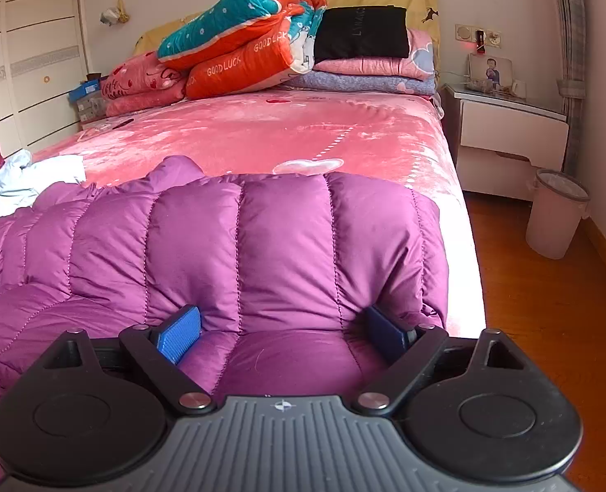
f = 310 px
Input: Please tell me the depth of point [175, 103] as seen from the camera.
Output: roughly 122.9 centimetres
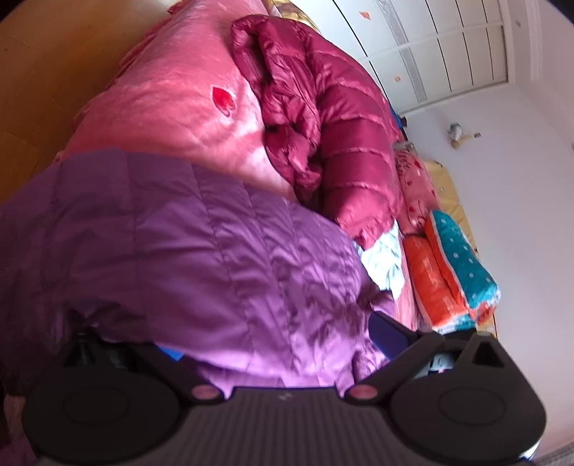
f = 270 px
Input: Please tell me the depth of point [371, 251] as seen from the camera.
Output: roughly 49.3 centimetres
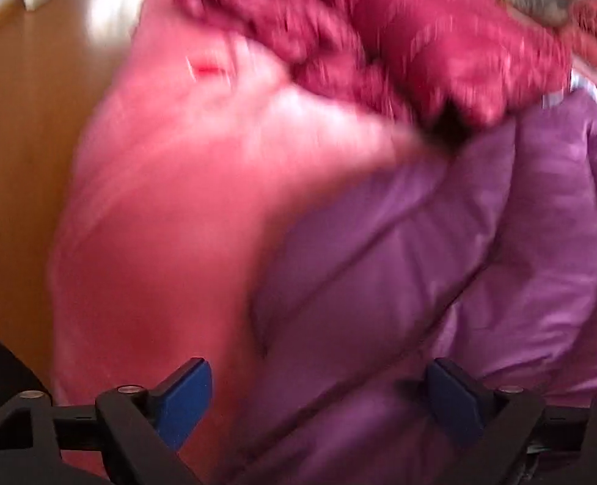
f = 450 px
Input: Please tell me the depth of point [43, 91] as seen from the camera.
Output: roughly 119.8 centimetres
